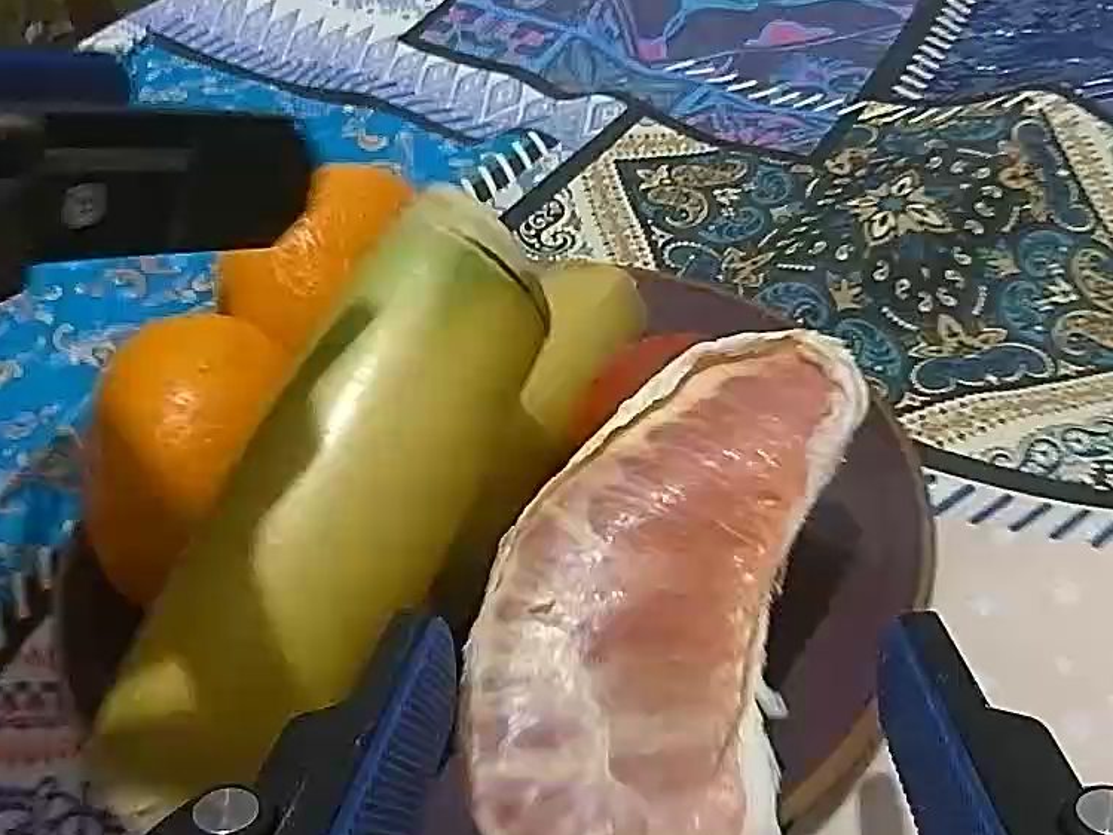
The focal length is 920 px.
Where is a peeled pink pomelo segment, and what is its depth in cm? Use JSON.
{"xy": [615, 751], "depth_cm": 12.1}
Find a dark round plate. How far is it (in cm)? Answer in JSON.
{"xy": [864, 556], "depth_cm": 18.1}
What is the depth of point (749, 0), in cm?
40.7
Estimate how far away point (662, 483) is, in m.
0.141
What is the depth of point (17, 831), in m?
0.149
